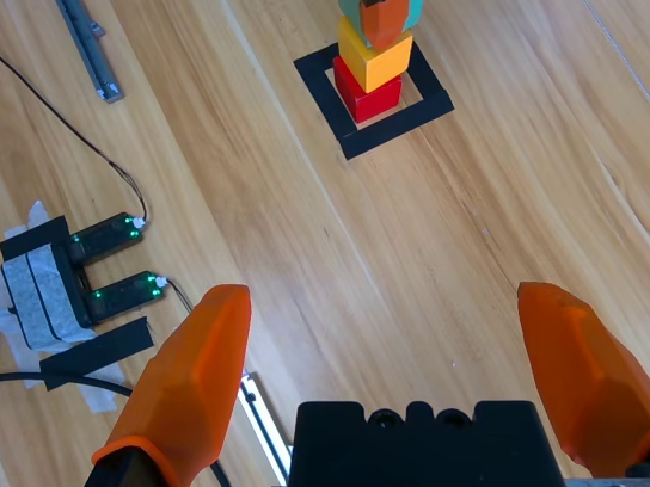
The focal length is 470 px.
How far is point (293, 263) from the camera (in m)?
0.376
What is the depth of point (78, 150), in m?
0.387
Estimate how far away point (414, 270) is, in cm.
37.6
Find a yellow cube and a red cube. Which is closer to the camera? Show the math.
Yellow cube: pixel (373, 67), depth ≈ 32.3 cm
Red cube: pixel (365, 105), depth ≈ 37.1 cm
Depths: 32.3 < 37.1
Closer: yellow cube
